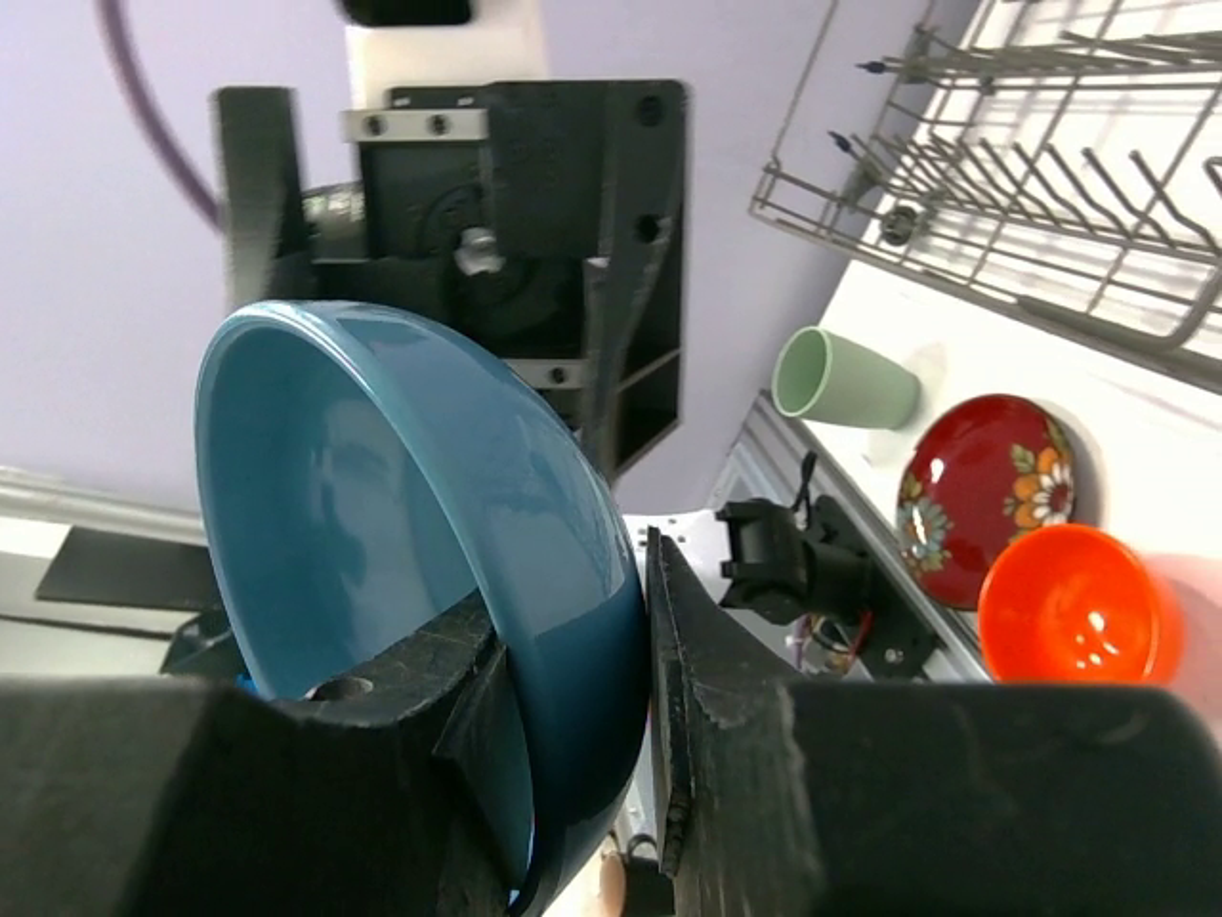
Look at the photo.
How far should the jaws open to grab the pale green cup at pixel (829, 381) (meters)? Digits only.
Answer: 0.069
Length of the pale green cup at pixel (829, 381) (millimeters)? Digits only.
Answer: 125
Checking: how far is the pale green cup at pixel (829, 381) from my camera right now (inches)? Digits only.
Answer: 23.5
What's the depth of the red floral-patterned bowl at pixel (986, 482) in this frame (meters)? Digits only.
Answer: 0.548
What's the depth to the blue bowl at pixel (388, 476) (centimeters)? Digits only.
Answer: 17.5
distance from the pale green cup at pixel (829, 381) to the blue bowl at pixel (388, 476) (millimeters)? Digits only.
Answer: 479
